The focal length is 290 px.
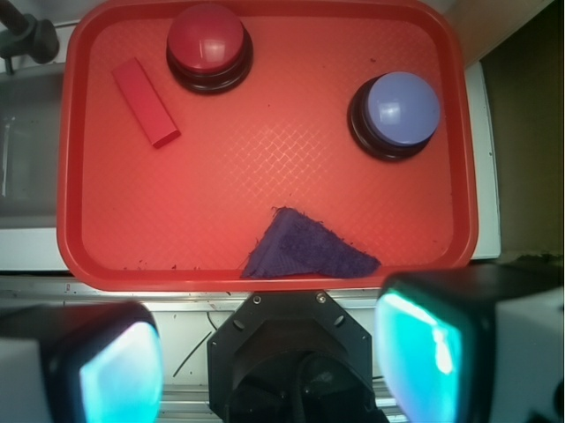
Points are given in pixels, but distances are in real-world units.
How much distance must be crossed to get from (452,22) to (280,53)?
0.633 feet

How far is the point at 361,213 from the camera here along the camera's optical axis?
0.286 meters

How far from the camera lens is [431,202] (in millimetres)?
288

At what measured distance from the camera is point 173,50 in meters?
0.257

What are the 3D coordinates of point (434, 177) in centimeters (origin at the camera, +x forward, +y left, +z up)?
(29.0, -16.9, 3.9)

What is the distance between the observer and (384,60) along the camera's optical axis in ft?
0.970

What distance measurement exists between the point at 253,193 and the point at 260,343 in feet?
0.442

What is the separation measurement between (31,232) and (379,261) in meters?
0.348

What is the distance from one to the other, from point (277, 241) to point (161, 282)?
11.3 centimetres

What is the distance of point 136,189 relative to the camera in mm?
281

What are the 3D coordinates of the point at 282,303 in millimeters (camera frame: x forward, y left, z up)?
(263, -12, -80)

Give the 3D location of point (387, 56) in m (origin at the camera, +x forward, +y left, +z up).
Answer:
(0.296, -0.125, 0.167)

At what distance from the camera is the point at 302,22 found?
296mm

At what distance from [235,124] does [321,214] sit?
0.123 m

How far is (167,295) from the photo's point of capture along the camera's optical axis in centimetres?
27.8

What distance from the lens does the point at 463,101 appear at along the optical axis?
28.4cm

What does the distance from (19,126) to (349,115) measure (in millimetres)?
347

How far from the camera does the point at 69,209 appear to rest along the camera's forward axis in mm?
267

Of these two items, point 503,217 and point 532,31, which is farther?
point 503,217
